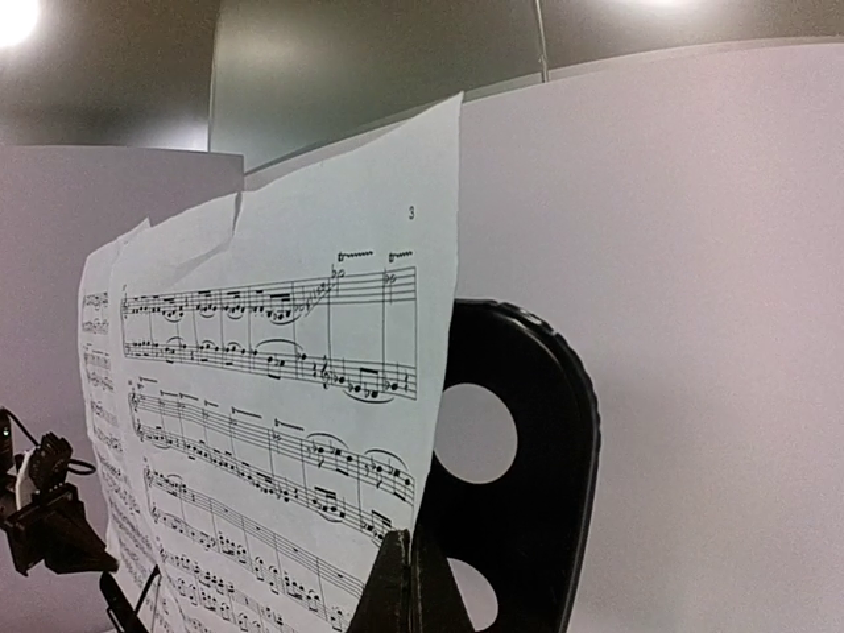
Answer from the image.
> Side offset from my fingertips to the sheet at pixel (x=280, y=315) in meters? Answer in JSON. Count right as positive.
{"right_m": -0.037}
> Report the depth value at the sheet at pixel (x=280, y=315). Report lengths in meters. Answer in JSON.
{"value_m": 0.126}
